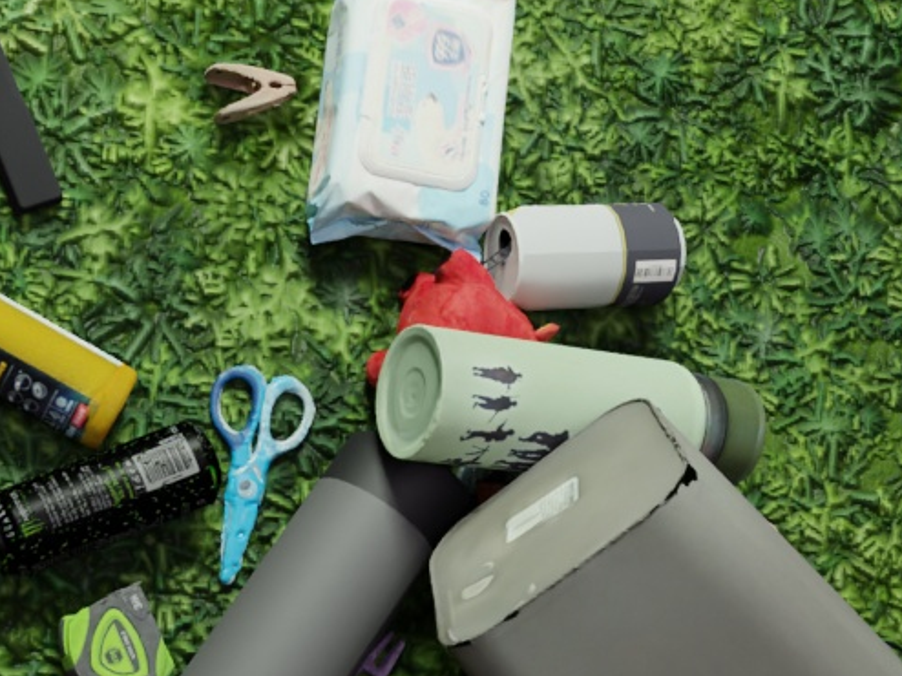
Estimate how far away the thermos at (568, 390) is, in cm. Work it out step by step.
Edge pixels: (376, 387), (764, 436)
True span across the view ~ 22.7 cm
Span in the image = sqrt((764 - 376)**2 + (436 - 387)**2) = 391 px
Focal length ~ 1680 px
Distance from the camera = focal length * true span / span in the image = 1680 * 22.7 / 391 = 97.5 cm
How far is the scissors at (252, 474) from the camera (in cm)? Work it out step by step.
Edge pixels: (226, 370), (236, 578)
True span across the view ~ 12.6 cm
Span in the image = sqrt((236 - 226)**2 + (578 - 370)**2) = 208 px
Distance from the camera = focal length * true span / span in the image = 1680 * 12.6 / 208 = 101.8 cm
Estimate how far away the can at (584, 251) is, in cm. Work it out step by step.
Edge pixels: (482, 261), (685, 252)
True span across the view ~ 12.8 cm
Span in the image = sqrt((685 - 482)**2 + (261 - 252)**2) = 203 px
Distance from the camera = focal length * true span / span in the image = 1680 * 12.8 / 203 = 105.9 cm
